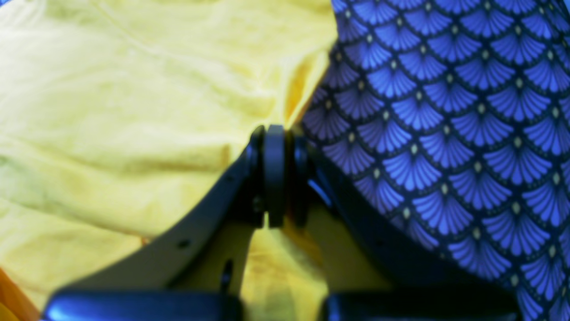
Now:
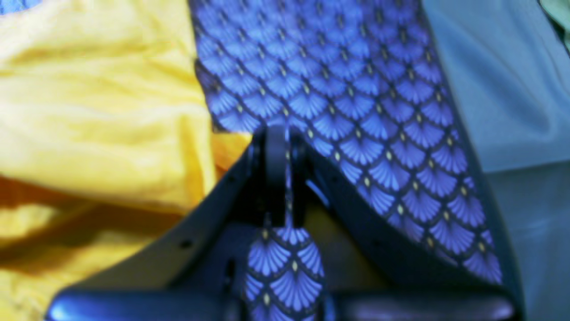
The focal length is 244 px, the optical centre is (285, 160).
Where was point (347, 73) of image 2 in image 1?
[513, 244]
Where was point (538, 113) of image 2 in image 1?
out of view
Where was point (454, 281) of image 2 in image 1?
on the gripper
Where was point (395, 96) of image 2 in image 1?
out of view
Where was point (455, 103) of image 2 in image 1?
out of view
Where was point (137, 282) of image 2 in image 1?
on the gripper
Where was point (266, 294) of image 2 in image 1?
out of view
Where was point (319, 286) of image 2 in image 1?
out of view
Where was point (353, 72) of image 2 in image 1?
[524, 244]
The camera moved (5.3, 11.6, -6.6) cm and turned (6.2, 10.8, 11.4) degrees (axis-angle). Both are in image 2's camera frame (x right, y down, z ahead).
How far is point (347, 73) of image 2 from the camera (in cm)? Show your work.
In image 1: (513, 244)
Lens distortion: small
Without the rotation = (513, 244) rotated by (-6.2, -10.8, -11.4) degrees = (457, 222)
Disparity in y = 222 − 73 = 149 px
Pixels from centre = 222 − 160 = 62 px
Depth = (focal length × move down − pixels from centre × move ahead) / disparity = (244 × 11.6 − 62 × (-6.6)) / 149 = (2830.4 − (-409.2)) / 149 = 3239.6 / 149 = 21.7 cm
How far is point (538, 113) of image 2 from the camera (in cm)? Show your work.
In image 1: out of view, so can't triangulate
Depth by eye ≈ 22.2 cm
